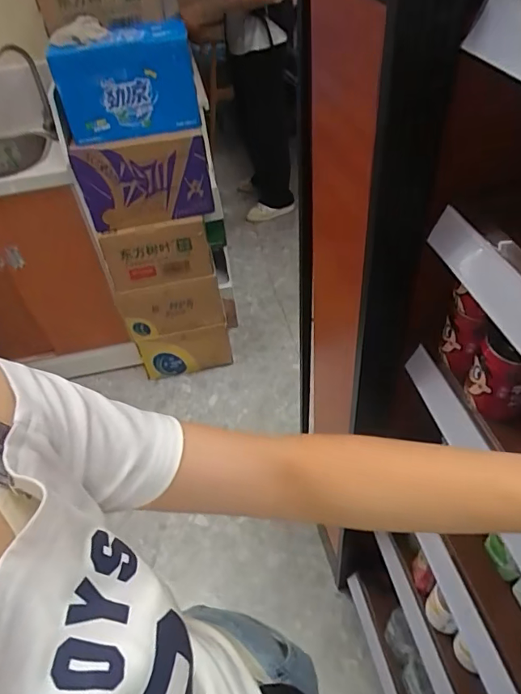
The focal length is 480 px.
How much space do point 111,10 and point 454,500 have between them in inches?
68.75

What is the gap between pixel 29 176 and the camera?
4.911ft

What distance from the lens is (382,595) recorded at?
45.87 inches

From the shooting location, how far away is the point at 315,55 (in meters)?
0.56

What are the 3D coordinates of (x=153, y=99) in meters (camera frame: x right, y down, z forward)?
(-0.323, -0.746, 1.444)

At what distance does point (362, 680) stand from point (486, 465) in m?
1.21

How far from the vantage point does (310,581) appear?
4.709 feet

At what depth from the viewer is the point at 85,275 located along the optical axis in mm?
1724

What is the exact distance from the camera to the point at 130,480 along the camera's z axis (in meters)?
0.30

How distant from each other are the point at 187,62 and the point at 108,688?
5.102ft

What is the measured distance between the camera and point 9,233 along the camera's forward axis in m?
1.64

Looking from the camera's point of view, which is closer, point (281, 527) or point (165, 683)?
point (165, 683)

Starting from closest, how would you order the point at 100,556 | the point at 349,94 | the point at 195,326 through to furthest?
the point at 100,556
the point at 349,94
the point at 195,326

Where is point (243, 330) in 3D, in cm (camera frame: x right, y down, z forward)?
(-8.3, -8.0, 230.1)

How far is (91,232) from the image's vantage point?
63.97 inches

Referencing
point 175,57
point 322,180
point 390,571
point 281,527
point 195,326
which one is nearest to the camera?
point 322,180

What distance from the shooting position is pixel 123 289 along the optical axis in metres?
1.74

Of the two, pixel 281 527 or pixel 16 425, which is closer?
pixel 16 425

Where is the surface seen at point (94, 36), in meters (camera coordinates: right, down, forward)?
(-0.488, -0.910, 1.408)

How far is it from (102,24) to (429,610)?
1739 mm

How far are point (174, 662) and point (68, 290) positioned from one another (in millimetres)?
1682

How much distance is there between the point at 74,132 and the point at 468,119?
131.4cm
